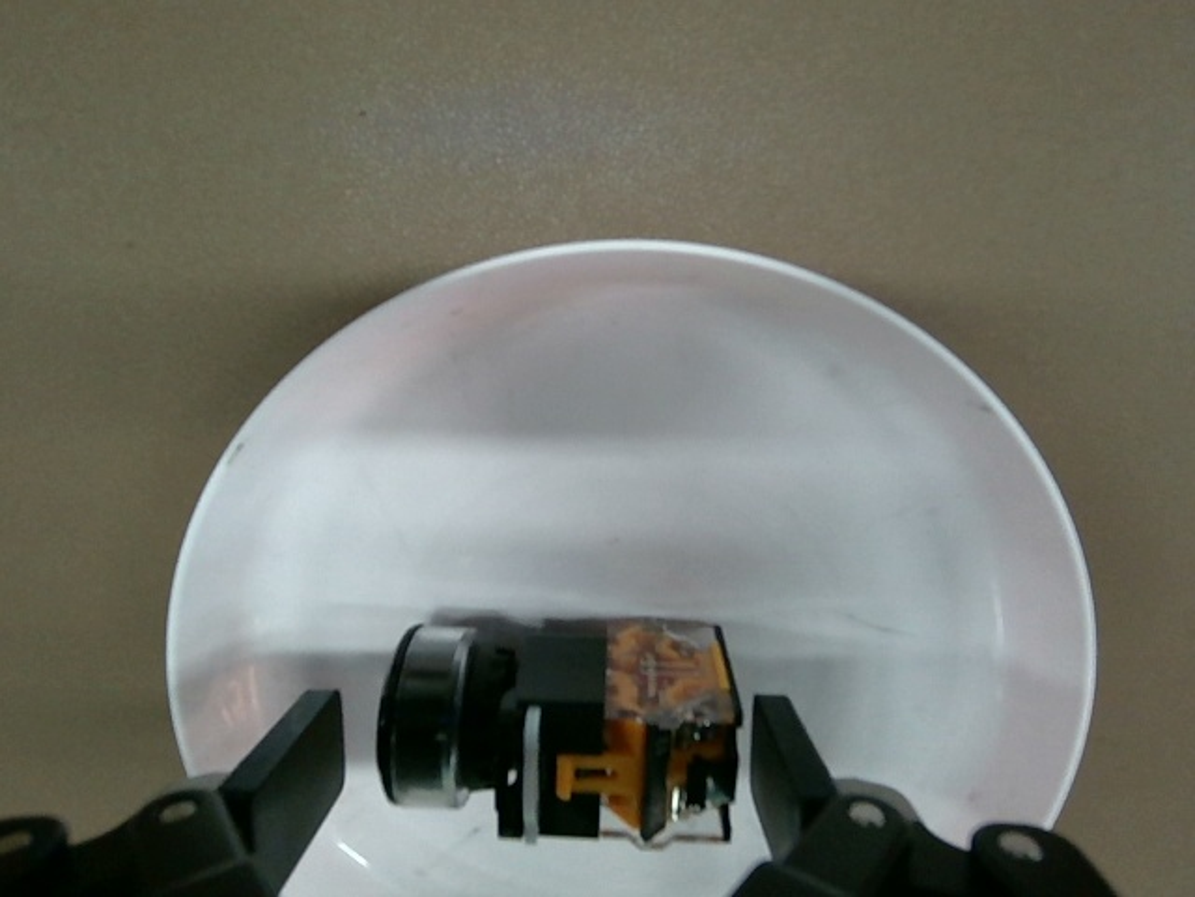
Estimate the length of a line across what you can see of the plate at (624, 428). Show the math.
True size: about 17.0 cm
Edges: (176, 574), (1082, 560)
Apparent size = sqrt((1082 - 176)^2 + (574 - 560)^2) = 906 px
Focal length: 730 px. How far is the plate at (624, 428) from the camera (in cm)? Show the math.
Distance = focal length * true size / apparent size = 730 * 17.0 / 906 = 13.7 cm
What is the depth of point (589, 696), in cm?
13.1
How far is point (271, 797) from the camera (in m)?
0.118
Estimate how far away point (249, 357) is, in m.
0.147
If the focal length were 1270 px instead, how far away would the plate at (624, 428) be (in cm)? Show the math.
Distance = focal length * true size / apparent size = 1270 * 17.0 / 906 = 23.8 cm
